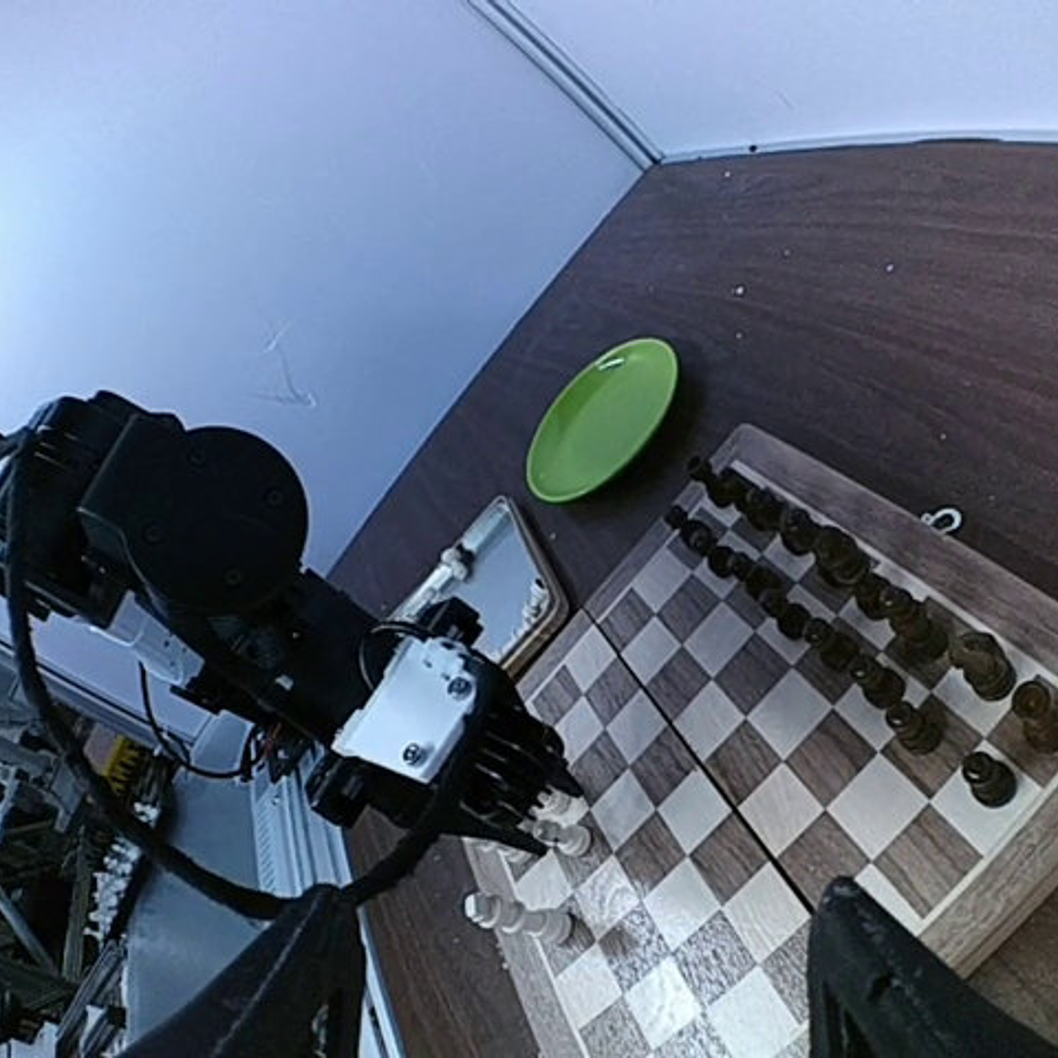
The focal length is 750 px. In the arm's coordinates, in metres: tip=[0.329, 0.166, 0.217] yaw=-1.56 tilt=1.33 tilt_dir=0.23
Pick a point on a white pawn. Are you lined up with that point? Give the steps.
White pawn: at (492, 913)
Where the gripper would land if lowered straight down: (972, 1008)
Gap right in the image ≈ -0.169 m
Gap up in the image ≈ 0.071 m
Image right, in the arm's axes = (cos(yaw), sin(yaw)) = (cos(-1.56), sin(-1.56)) = (0.011, -1.000)
Image up, in the arm's axes = (-sin(yaw), cos(yaw)) = (1.000, 0.011)
Move = gap right * image right + gap up * image up = -0.169 * (0.011, -1.000) + 0.071 * (1.000, 0.011) = (0.069, 0.170) m
Goal = tip + move = (0.329, 0.166) + (0.069, 0.170) = (0.398, 0.336) m
Length of the move = sqrt(0.069^2 + 0.170^2) = 0.183 m
Lined up (within 0.02 m)? 0.183 >= 0.02, so no
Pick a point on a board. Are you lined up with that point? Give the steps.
Board: at (781, 754)
Where the gripper would land if lowered straight down: (972, 1008)
Gap right in the image ≈ -0.045 m
Gap up in the image ≈ 0.118 m
Image right, in the arm's axes = (cos(yaw), sin(yaw)) = (cos(-1.56), sin(-1.56)) = (0.011, -1.000)
Image up, in the arm's axes = (-sin(yaw), cos(yaw)) = (1.000, 0.011)
Move = gap right * image right + gap up * image up = -0.045 * (0.011, -1.000) + 0.118 * (1.000, 0.011) = (0.118, 0.046) m
Goal = tip + move = (0.329, 0.166) + (0.118, 0.046) = (0.447, 0.212) m
Length of the move = sqrt(0.118^2 + 0.046^2) = 0.127 m
Lined up (within 0.02 m)? 0.127 >= 0.02, so no
